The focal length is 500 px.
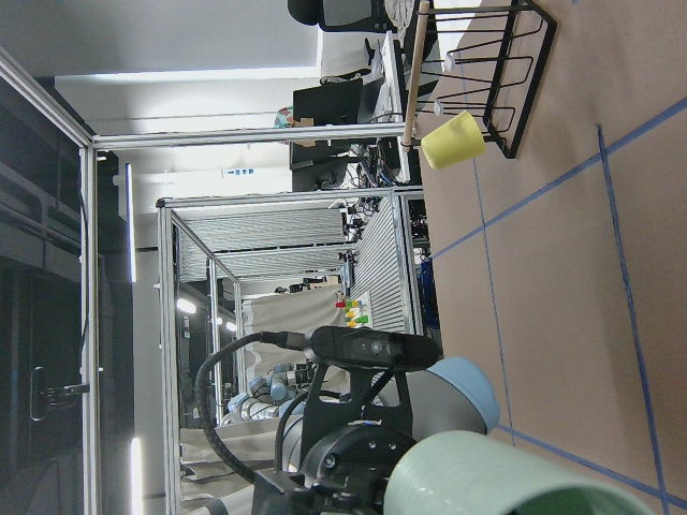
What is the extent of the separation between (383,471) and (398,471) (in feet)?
0.25

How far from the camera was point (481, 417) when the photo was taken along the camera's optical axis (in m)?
0.41

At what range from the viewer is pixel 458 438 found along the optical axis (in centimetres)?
19.4

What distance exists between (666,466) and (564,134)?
0.43 metres

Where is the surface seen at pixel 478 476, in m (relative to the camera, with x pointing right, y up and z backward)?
(0.043, -0.072, -0.162)

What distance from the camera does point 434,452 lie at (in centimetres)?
19.0

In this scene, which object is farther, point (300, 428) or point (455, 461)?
point (300, 428)

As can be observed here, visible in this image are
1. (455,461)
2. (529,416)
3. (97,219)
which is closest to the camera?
(455,461)

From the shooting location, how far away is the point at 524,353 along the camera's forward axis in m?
0.87

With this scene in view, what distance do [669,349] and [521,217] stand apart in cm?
35.8

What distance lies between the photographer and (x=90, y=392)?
1218 millimetres

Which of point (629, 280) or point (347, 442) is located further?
point (629, 280)

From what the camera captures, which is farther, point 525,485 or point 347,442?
point 347,442

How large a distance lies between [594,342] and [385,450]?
477 millimetres

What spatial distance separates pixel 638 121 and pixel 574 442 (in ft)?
1.52

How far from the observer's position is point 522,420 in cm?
90.3

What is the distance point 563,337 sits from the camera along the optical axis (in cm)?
74.0

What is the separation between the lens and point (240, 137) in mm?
1365

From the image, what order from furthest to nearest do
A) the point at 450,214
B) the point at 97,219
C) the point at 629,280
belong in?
the point at 97,219 → the point at 450,214 → the point at 629,280

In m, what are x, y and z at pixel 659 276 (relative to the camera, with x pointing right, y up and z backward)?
(0.338, -0.022, -0.532)

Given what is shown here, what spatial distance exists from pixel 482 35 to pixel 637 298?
0.59 meters

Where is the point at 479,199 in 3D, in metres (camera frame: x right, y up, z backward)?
(0.275, 0.117, -1.017)

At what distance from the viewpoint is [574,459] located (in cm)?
73.2
